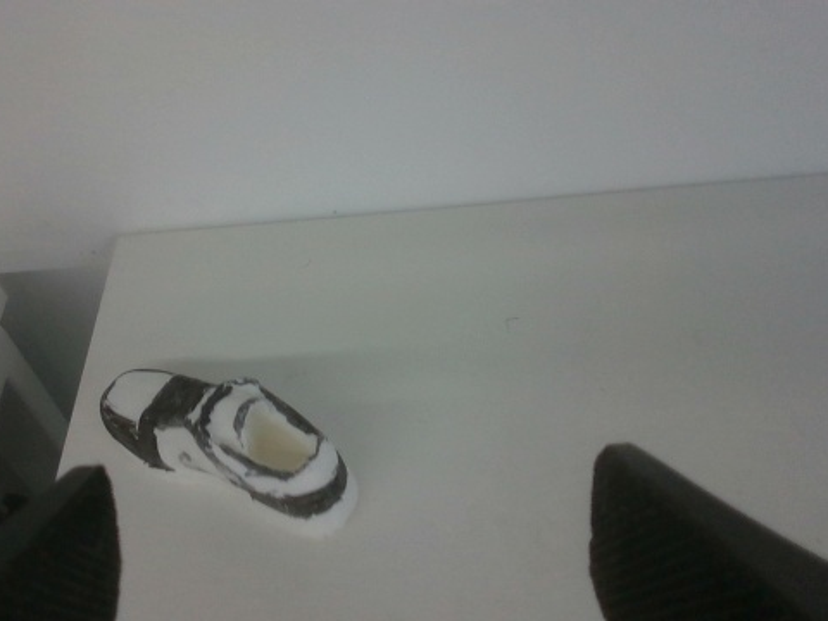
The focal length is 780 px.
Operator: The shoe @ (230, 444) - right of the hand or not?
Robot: nope
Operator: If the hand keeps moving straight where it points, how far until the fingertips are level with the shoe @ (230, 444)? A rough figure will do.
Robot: 0.24m
